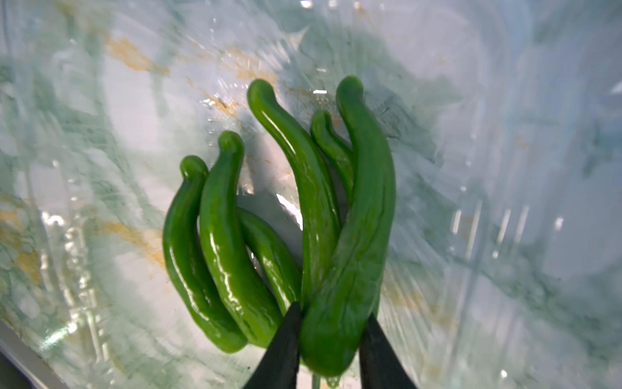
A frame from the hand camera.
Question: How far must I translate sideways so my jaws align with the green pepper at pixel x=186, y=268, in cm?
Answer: For the green pepper at pixel x=186, y=268: 6.6 cm left.

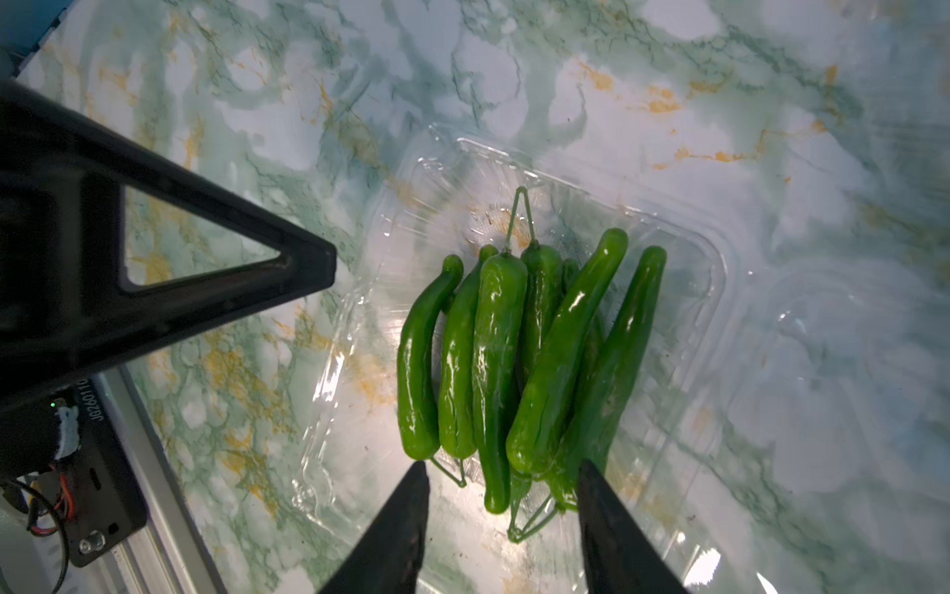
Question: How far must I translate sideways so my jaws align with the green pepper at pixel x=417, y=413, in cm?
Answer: For the green pepper at pixel x=417, y=413: 3.7 cm left.

